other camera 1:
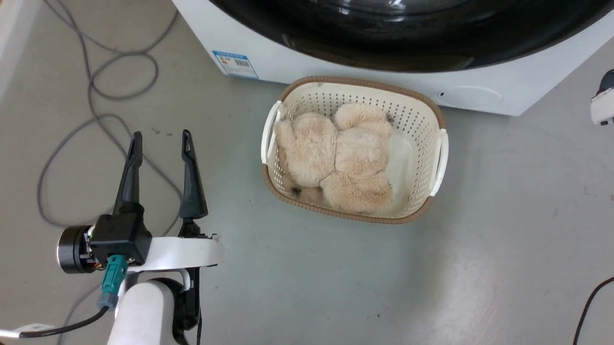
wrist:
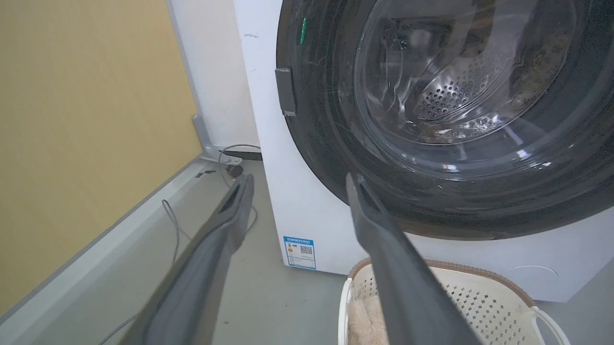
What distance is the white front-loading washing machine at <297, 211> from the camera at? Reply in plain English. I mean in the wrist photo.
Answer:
Approximately 467 mm.
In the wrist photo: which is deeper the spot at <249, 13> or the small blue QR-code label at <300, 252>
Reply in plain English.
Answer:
It would be the small blue QR-code label at <300, 252>.
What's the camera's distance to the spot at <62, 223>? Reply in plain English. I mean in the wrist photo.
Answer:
Roughly 589 mm.
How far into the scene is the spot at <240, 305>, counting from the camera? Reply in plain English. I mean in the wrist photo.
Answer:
Roughly 547 mm.
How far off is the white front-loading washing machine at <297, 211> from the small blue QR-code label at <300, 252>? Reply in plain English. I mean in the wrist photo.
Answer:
approx 131 mm
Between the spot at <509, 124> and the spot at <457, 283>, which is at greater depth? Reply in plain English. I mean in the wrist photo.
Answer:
The spot at <457, 283>.
